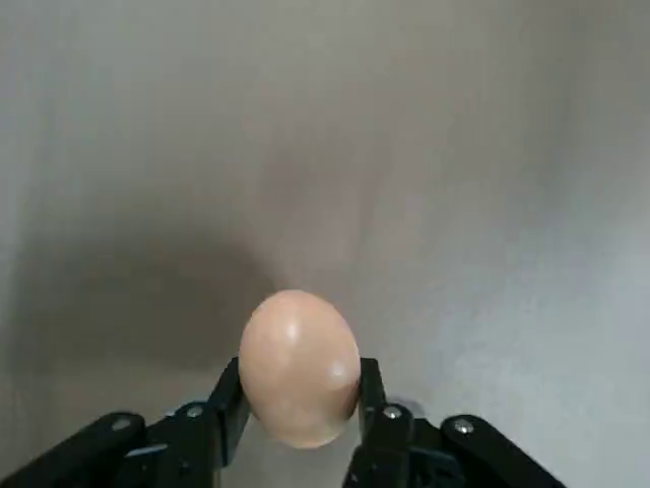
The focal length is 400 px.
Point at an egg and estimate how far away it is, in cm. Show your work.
Location: (299, 351)
Edges: (299, 291), (299, 447)
Apparent span = 447 - 291 = 156 px
Physical span: about 5.1 cm
Depth = focal length * physical span / apparent span = 400 * 5.1 / 156 = 13.1 cm
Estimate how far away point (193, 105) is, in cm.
15.0
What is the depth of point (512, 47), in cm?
17.6
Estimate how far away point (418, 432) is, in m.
0.10
